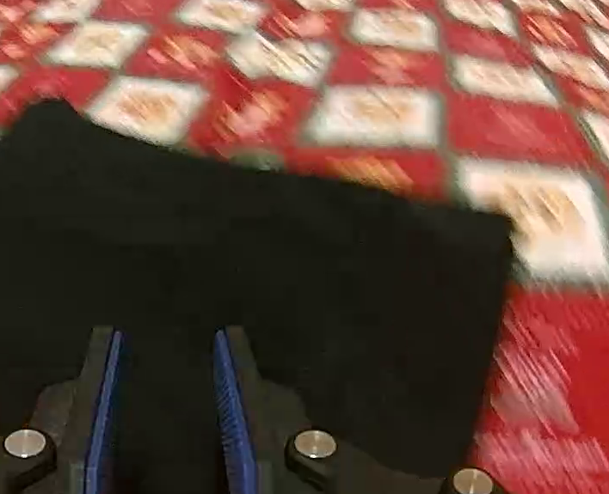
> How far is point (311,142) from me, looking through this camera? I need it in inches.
Approximately 12.5 inches
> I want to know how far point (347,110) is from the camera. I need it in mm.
Approximately 346 millimeters
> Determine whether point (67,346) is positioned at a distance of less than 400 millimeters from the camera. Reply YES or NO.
YES
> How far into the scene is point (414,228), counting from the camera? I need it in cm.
Approximately 23.7 centimeters
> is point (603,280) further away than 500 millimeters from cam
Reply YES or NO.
NO
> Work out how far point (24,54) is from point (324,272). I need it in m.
Approximately 0.395 meters
